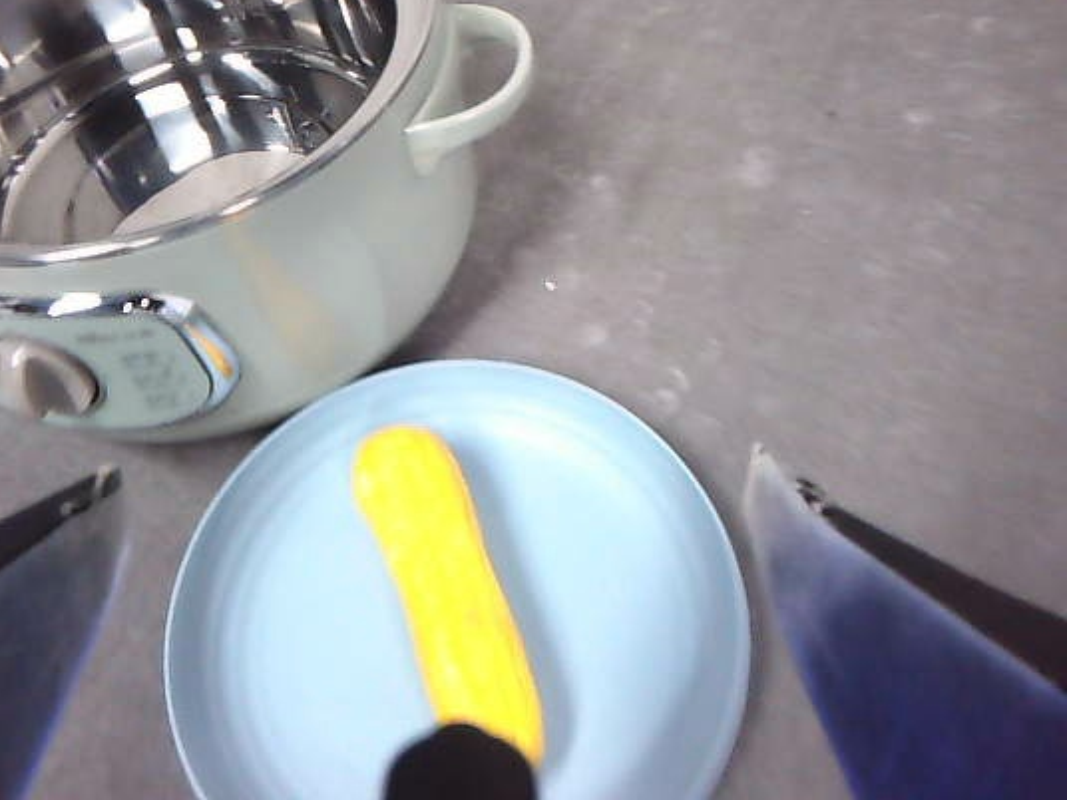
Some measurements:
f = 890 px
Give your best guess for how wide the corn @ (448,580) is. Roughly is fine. 3 cm
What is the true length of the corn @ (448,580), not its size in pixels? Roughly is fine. 11 cm
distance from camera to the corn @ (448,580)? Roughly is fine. 30 cm
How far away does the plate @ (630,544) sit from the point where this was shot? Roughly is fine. 34 cm
